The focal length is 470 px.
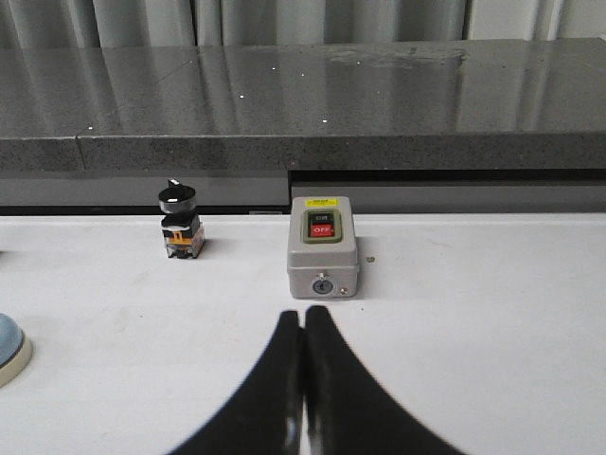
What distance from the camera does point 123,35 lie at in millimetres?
1082

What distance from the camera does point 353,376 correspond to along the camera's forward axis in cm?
8.1

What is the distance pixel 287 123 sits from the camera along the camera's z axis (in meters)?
0.519

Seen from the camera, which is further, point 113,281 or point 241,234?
point 241,234

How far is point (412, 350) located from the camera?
0.344 m

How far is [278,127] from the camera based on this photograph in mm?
509

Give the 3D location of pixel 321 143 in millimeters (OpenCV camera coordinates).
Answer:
(22, -75, 482)

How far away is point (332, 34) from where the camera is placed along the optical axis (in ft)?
3.544

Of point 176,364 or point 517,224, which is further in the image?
point 517,224

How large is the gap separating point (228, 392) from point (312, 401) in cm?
24.9

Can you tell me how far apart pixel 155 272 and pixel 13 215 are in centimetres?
24.1

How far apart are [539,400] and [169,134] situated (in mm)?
405

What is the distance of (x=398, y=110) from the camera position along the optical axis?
0.551 m

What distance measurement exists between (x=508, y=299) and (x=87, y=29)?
1067 millimetres

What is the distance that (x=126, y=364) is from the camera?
0.342 meters

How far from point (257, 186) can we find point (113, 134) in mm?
162

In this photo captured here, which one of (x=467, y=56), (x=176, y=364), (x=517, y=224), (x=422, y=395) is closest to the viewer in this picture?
(x=422, y=395)

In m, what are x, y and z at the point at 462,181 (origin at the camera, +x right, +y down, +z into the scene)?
(0.177, -0.038, 0.510)

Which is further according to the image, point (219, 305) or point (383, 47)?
point (383, 47)

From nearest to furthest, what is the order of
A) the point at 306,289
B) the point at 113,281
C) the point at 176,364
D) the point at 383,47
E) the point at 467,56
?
1. the point at 176,364
2. the point at 306,289
3. the point at 113,281
4. the point at 467,56
5. the point at 383,47

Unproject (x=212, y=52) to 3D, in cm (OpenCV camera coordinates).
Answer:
(-17.7, -33.0, 94.5)

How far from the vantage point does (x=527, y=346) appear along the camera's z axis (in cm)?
34.3

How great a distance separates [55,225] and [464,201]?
45.8 cm
